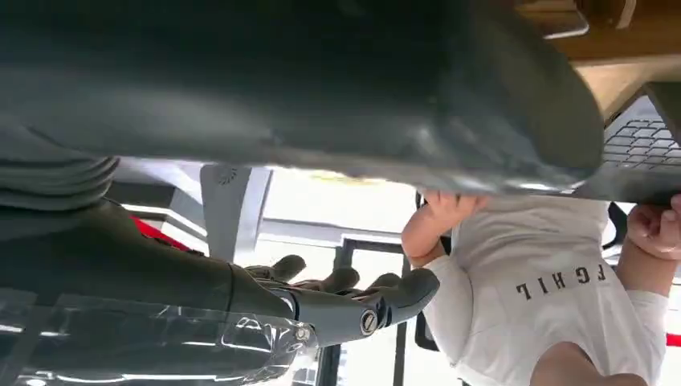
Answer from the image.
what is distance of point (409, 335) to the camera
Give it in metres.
3.551 m or so.
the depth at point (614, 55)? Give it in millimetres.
Close to 134 mm.
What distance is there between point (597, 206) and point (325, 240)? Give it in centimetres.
Straight line: 313.8 cm.
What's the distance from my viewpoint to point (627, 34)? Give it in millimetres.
The depth is 138 mm.
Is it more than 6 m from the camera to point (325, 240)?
no
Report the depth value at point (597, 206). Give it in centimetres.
Point (597, 206) sits about 77.8 cm away.
